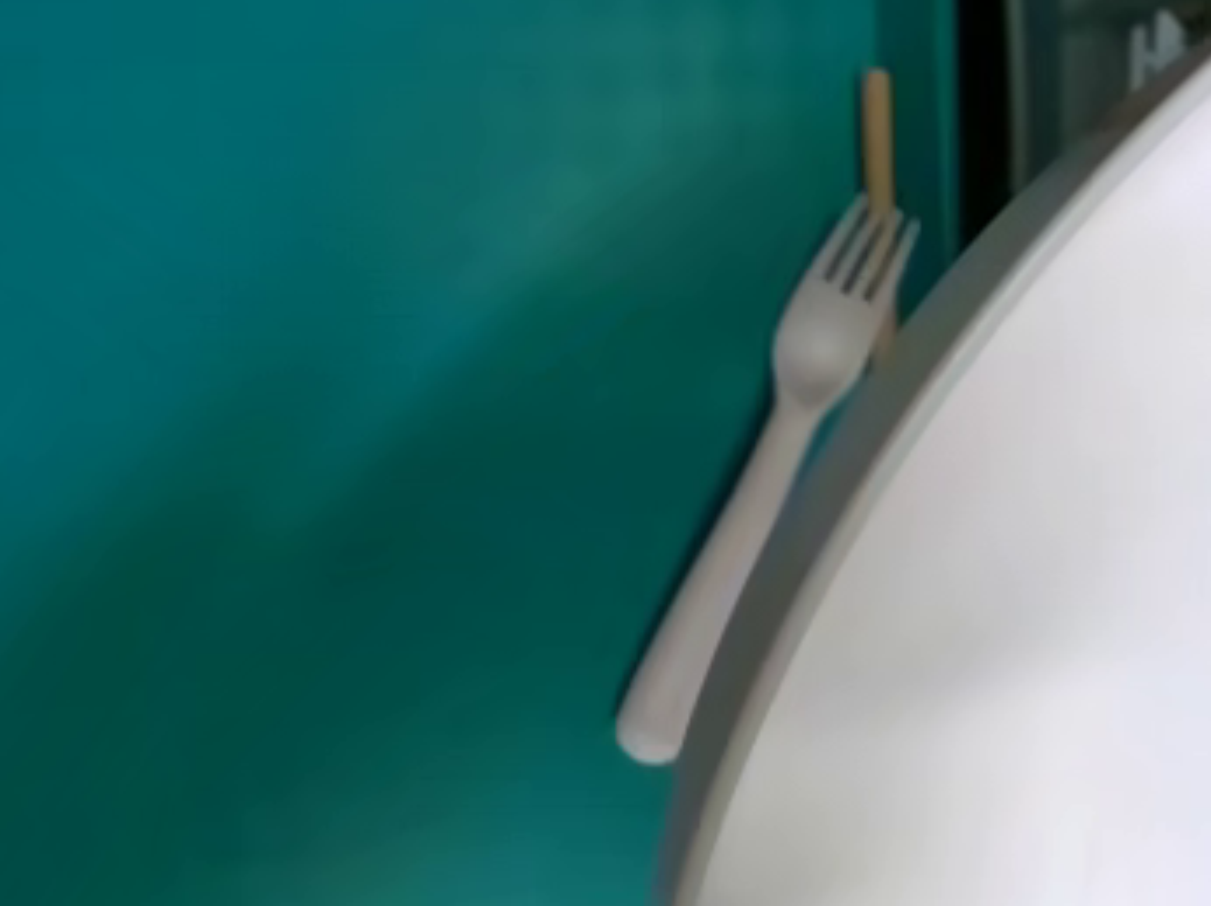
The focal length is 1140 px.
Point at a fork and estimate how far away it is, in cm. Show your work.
Location: (841, 299)
Edges: (626, 755), (883, 214)
Apparent size = √((883 − 626)² + (755 − 214)²) = 599 px
Physical size ≈ 16.1 cm
Depth = focal length × physical size ÷ apparent size = 1140 × 16.1 ÷ 599 = 30.6 cm
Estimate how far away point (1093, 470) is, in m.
0.094
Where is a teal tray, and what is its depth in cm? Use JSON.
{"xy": [204, 264], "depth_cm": 27.0}
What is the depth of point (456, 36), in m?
0.273
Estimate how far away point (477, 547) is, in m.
0.297
